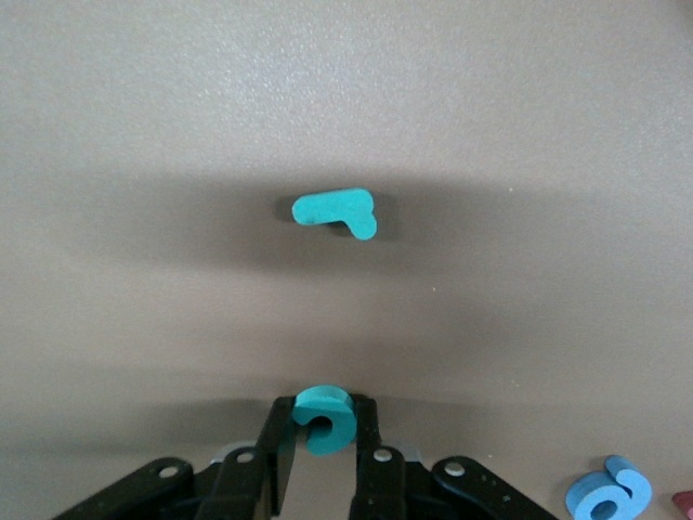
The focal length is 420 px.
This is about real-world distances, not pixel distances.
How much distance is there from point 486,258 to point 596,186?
4.3 cm

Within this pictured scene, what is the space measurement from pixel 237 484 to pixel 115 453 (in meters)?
0.087

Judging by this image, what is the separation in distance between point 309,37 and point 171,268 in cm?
8.5

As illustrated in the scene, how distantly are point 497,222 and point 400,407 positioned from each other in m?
0.077

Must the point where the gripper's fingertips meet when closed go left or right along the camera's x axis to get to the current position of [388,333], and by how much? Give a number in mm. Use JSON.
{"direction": "right", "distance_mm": 24}

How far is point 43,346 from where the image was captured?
0.145m

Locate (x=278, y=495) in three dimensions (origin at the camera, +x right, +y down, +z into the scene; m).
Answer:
(-0.022, 0.071, 0.128)

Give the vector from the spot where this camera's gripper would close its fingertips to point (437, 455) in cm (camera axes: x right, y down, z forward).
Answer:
(4.5, 1.3, 0.1)

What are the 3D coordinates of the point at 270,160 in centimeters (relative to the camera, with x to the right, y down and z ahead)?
(-2.5, -3.3, 13.3)

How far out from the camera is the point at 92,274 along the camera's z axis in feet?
0.458

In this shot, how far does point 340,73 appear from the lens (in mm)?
128

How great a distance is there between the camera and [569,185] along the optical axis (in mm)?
140

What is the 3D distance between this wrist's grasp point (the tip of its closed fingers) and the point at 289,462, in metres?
0.021

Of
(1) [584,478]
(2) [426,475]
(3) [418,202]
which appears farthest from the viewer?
(1) [584,478]

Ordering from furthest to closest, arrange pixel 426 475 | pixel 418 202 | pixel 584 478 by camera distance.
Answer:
pixel 584 478, pixel 418 202, pixel 426 475

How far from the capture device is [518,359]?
0.513ft

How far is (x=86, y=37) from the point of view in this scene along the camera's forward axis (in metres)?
0.122

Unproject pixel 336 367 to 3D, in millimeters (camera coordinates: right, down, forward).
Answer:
(-5, 38, 153)

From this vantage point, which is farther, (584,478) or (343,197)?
(584,478)

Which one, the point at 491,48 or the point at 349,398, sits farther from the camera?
the point at 349,398

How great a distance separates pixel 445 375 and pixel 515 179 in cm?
7.4

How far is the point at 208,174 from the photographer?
0.438 ft

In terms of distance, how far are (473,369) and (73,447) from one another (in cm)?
15.3

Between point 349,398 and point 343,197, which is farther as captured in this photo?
point 349,398

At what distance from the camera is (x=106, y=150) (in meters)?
0.130

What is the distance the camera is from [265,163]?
0.134m

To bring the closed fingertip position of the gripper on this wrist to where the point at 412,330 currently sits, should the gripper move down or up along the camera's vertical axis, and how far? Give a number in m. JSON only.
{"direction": "up", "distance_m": 0.038}
